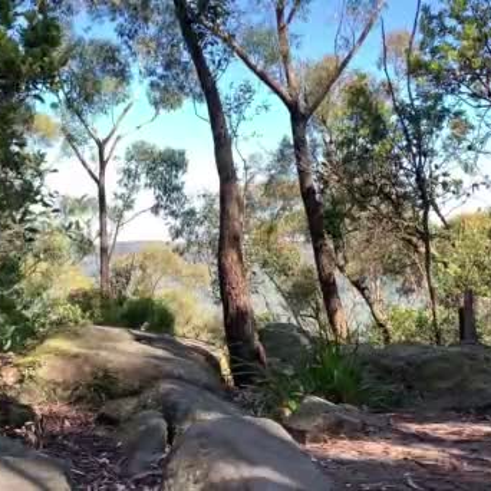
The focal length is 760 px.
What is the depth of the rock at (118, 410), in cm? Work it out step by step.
Edges: (96, 415), (139, 405)
Real span ~ 31.4 cm
Span in pixels = sqrt((139 - 96)**2 + (415 - 405)**2) = 44 px
Distance from the camera = focal length * real span / span in pixels = 760 * 31.4 / 44 = 542.4 cm
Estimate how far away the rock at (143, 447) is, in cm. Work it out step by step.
Edges: (143, 410), (143, 475)
Real span ~ 37.9 cm
Span in pixels = 475 - 410 = 65 px
Distance from the camera = focal length * real span / span in pixels = 760 * 37.9 / 65 = 443.1 cm
